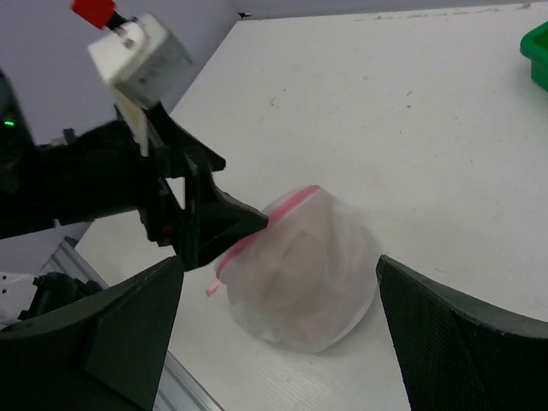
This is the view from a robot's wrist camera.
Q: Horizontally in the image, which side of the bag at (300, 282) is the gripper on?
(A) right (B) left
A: (B) left
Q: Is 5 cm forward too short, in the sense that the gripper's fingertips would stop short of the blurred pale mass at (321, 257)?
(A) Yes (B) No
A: (A) Yes
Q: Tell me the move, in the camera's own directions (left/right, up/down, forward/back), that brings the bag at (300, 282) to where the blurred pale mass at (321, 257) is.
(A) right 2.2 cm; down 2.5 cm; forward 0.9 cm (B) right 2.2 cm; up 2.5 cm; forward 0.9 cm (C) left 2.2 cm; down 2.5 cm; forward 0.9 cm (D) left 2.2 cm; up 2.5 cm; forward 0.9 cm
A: (B) right 2.2 cm; up 2.5 cm; forward 0.9 cm
